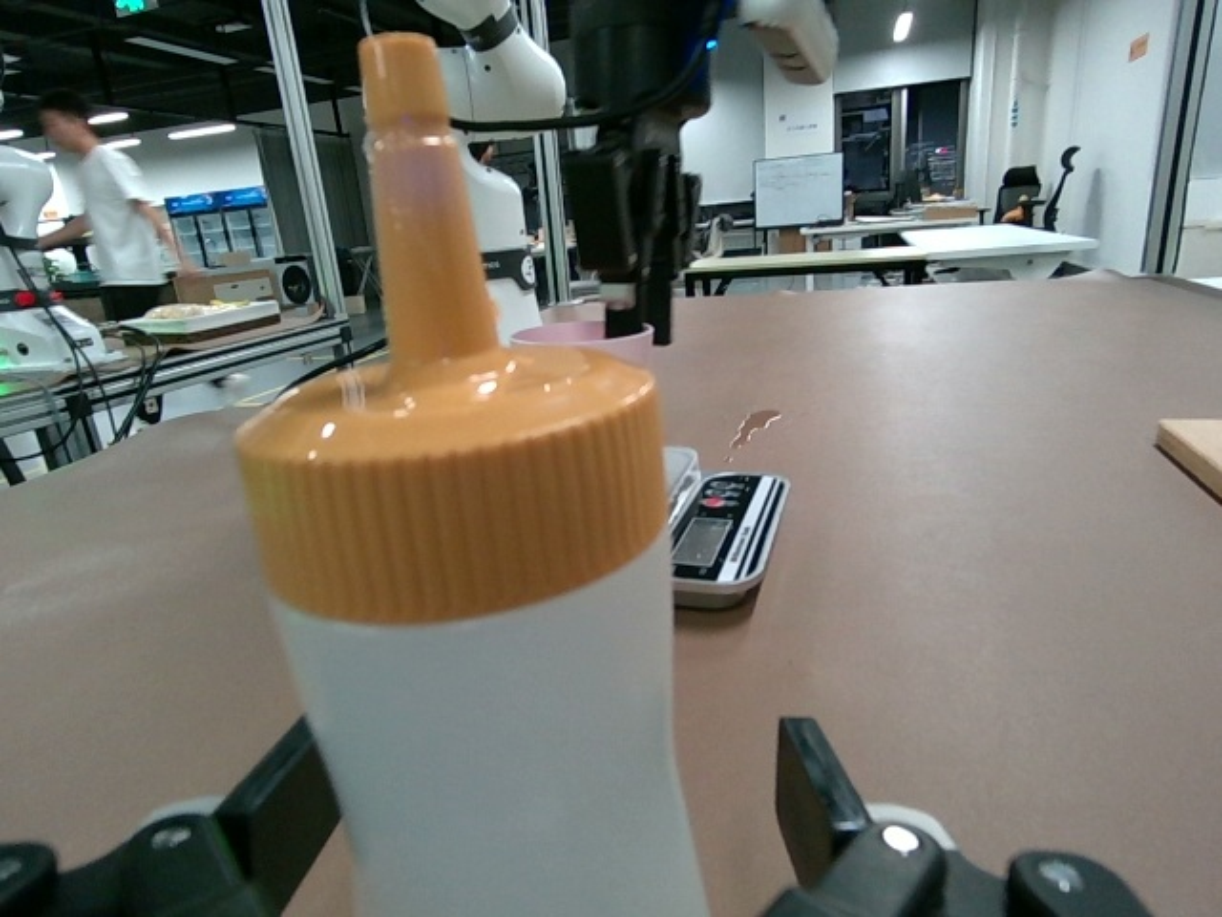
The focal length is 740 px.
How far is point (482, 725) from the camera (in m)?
0.08
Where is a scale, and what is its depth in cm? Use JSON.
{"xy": [728, 511], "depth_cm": 40.1}
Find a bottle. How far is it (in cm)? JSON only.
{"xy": [455, 501], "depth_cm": 7.0}
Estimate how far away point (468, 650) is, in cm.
7.5
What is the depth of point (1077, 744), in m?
0.24
